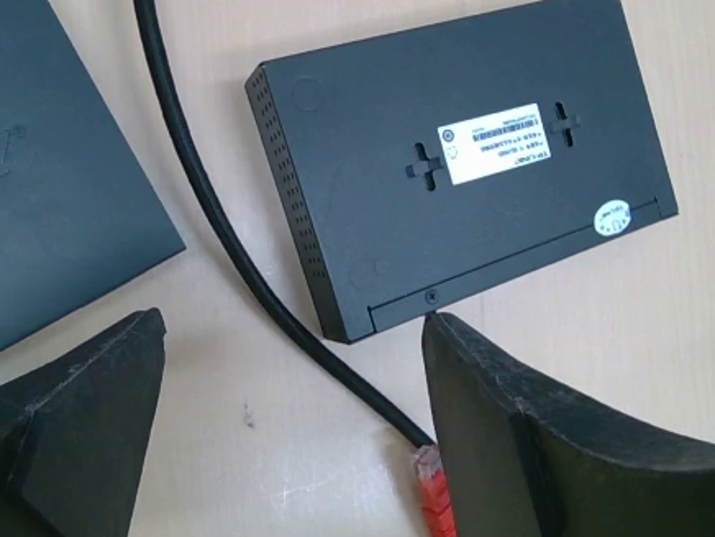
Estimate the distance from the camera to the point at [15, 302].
17.9 cm
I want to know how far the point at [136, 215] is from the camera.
19.2 cm
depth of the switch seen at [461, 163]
23.9 cm
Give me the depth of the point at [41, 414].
8.5 cm
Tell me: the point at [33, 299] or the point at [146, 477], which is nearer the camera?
The point at [33, 299]
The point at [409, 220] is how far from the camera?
23.0 cm
